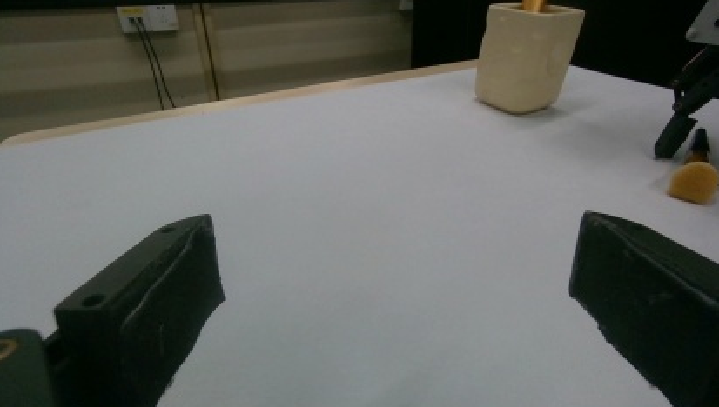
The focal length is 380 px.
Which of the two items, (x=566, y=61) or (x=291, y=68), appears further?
(x=291, y=68)

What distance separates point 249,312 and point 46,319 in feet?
0.338

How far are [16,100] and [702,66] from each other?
156.4 centimetres

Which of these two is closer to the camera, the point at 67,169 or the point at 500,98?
the point at 67,169

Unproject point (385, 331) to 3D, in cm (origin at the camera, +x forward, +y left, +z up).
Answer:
(19.0, -1.3, -6.4)

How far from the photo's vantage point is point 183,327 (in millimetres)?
77

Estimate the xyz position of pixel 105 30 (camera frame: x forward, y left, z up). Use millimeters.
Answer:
(1159, 789, 538)

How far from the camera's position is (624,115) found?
17.77 inches

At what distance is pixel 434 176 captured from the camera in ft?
1.044

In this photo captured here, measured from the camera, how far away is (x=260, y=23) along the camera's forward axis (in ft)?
4.675

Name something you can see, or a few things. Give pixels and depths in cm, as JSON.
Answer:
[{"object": "cream square cup", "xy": [526, 54], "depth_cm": 40.2}]

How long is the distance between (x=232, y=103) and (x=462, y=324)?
440mm

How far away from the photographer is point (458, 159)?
13.59 inches

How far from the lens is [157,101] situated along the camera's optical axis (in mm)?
1346

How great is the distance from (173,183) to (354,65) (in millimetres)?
1562

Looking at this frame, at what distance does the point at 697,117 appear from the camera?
1.481ft

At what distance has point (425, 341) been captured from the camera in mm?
185

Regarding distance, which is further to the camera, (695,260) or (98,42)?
(98,42)
